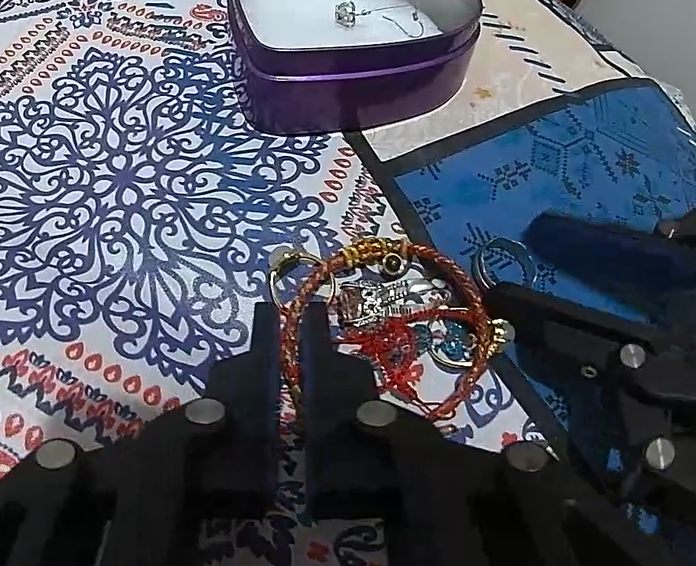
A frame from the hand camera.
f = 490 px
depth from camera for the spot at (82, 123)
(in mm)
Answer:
about 140 mm
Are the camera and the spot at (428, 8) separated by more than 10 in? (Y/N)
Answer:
N
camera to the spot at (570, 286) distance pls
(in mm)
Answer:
about 153 mm
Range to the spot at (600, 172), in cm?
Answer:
about 17 cm
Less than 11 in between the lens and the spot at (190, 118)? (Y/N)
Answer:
Y
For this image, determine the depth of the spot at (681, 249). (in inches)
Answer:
about 5 in
